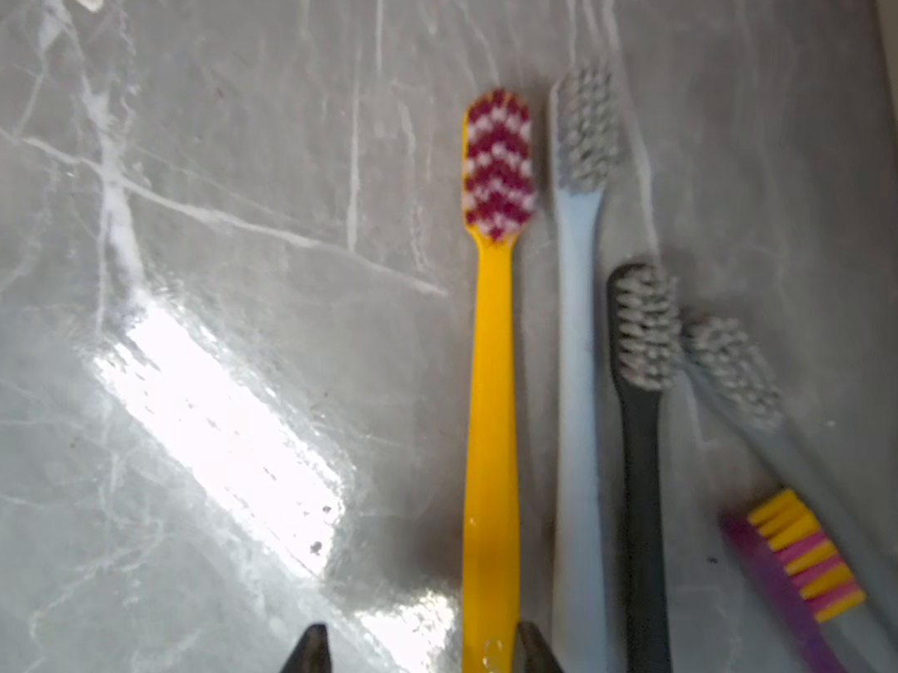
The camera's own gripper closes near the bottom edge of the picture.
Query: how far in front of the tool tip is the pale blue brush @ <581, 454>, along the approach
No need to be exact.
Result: Approx. 28 millimetres.
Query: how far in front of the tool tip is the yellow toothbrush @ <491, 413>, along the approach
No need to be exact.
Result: Approx. 29 millimetres.
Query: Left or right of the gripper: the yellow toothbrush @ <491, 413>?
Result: right
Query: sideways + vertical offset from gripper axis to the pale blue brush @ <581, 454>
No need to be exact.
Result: 31 millimetres to the right and 18 millimetres up, then it's aligned.
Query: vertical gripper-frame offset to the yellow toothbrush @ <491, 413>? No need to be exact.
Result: Target offset 27 millimetres up.
